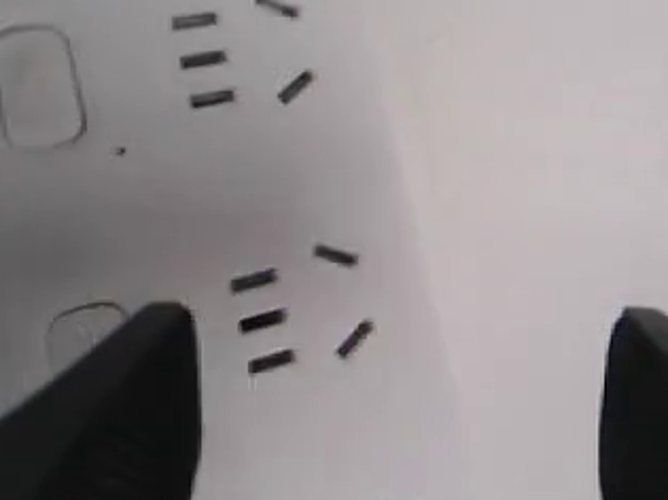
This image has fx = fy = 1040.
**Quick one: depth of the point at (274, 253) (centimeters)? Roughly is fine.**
16 centimeters.

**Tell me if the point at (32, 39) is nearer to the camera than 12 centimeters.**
No.

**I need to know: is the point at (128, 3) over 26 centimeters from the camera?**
No.

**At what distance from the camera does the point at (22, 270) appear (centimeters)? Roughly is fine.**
15 centimeters.

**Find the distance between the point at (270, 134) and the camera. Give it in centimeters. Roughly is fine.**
16 centimeters.

